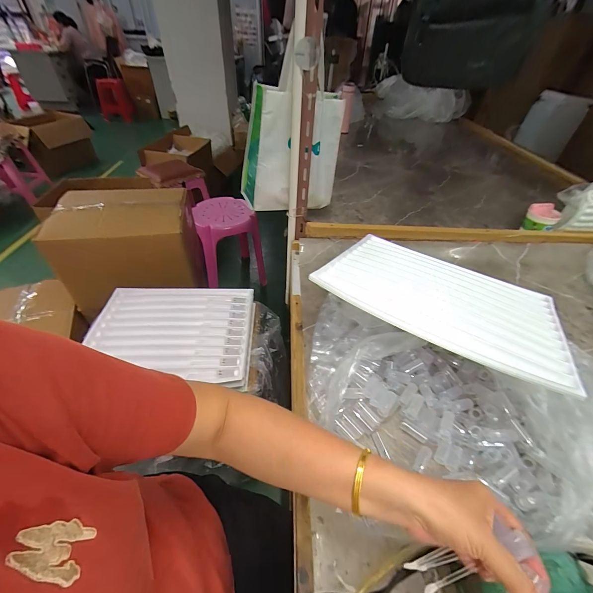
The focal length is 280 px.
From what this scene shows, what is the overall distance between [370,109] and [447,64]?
1968 mm

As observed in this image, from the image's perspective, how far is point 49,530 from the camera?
0.536 feet

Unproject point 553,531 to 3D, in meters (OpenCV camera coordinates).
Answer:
(0.265, 0.242, 0.291)

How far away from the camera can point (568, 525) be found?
0.984 feet

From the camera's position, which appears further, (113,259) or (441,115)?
(441,115)

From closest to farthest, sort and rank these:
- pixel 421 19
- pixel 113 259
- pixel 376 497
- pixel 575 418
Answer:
pixel 376 497 → pixel 575 418 → pixel 421 19 → pixel 113 259

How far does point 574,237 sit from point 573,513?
816mm

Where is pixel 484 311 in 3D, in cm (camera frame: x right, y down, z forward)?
(32.1, 2.6, 48.2)

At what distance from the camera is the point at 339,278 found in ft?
1.650

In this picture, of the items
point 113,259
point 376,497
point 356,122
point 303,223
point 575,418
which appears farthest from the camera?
point 356,122

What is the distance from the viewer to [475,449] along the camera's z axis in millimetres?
420

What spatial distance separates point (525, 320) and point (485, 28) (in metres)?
0.456

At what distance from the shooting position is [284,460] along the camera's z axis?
29.2 centimetres

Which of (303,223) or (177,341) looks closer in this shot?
(177,341)

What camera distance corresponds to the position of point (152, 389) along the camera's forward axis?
258 millimetres

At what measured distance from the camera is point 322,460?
0.286 meters

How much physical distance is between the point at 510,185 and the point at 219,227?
1.253m

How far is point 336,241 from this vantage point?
818 mm

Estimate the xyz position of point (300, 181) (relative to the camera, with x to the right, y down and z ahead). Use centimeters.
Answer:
(0.9, -28.8, 70.6)

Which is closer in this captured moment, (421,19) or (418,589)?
(418,589)

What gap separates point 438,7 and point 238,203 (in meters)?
1.209

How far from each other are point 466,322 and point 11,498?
20.49 inches

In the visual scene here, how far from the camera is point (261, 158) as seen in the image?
676 millimetres
